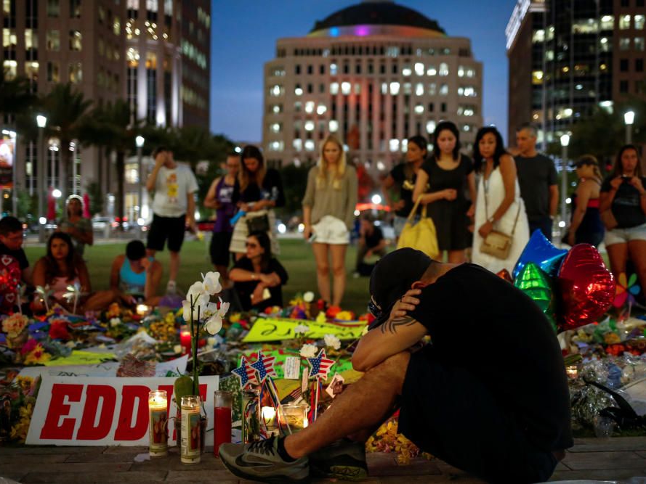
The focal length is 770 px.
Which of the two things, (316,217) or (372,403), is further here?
(316,217)

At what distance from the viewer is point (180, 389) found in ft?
11.8

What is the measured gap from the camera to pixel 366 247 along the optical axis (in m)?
15.8

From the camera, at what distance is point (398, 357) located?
300 centimetres

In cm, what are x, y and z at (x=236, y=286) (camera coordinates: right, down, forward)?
(-94, 48, 837)

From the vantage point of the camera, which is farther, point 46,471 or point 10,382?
point 10,382

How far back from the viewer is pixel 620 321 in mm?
6542

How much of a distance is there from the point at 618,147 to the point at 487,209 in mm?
42780

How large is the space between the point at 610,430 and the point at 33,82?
8102 cm

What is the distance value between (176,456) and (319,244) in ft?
16.6

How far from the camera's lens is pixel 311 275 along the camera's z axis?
14473mm

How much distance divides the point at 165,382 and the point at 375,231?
42.5ft

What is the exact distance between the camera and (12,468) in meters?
3.41

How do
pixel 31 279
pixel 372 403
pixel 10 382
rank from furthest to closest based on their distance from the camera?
pixel 31 279 → pixel 10 382 → pixel 372 403

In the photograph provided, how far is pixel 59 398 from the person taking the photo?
4.00 meters

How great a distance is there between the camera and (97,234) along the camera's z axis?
4555cm

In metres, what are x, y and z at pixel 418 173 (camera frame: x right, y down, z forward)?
(0.94, -0.67, 7.50)

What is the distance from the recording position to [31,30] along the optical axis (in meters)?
76.3

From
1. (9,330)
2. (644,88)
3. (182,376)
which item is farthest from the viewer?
(644,88)

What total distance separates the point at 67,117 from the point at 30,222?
572 inches

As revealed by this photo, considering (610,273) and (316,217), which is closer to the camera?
(610,273)

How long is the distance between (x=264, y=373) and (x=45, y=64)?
83270 millimetres

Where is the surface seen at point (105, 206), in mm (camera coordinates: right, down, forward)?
(-21360, -3501, 75717)
